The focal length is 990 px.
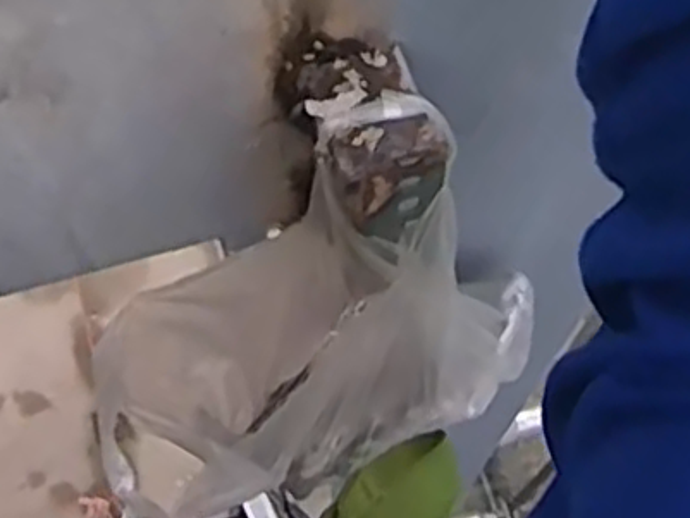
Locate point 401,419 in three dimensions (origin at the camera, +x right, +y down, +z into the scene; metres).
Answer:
(0.031, 0.087, 0.541)

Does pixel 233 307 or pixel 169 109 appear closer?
pixel 169 109

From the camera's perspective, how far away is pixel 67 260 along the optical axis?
1.492 feet

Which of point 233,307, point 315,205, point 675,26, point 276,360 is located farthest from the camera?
point 276,360

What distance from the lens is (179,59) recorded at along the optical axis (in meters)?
0.35

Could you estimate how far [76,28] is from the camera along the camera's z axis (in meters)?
0.32

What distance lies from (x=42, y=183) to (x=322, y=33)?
0.13 m

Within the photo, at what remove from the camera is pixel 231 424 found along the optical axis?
0.62 meters

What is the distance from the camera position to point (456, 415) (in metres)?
0.52

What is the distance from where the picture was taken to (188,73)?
35.8 centimetres

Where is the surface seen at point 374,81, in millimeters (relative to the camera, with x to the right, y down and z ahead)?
(11, -67, 369)

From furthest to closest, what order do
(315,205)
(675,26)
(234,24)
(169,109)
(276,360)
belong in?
(276,360)
(315,205)
(169,109)
(234,24)
(675,26)

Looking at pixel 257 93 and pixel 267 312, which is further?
pixel 267 312

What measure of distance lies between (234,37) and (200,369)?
0.925ft

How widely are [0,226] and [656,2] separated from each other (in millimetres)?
311

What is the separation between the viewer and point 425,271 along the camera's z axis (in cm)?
43.6

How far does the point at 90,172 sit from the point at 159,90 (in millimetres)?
59

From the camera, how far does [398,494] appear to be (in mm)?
648

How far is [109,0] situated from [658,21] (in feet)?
0.62

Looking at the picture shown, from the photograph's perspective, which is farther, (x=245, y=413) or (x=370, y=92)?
(x=245, y=413)

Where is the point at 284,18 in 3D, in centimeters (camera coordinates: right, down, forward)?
(-2.1, -8.4, 34.3)

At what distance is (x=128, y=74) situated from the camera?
0.35 m

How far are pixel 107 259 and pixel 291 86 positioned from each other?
0.476ft
